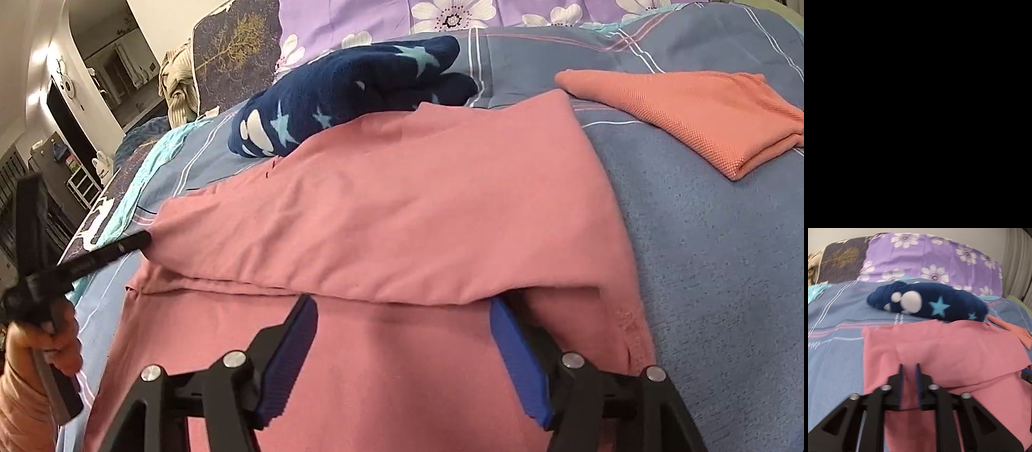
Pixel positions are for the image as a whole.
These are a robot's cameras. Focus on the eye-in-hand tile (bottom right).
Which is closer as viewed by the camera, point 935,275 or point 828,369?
point 828,369

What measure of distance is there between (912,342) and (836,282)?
3.014ft

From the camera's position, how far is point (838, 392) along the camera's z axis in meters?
0.11

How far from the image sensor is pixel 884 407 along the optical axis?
61mm

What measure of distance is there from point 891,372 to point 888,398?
2.62 inches

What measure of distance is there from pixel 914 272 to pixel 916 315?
0.60 metres

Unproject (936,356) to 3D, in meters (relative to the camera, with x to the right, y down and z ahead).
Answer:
(0.025, 0.024, 0.159)

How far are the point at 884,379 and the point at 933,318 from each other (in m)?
0.22

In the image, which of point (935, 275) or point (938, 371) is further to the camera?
point (935, 275)

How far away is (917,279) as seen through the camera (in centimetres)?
56.1

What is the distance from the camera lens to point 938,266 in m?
0.72

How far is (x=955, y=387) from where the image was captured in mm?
142

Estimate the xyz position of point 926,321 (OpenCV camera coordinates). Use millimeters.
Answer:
(16, -43, 252)

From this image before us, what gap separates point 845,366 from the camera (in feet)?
0.47

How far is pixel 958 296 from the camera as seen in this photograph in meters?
0.25

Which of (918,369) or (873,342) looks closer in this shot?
(918,369)

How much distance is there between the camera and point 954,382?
0.463 feet
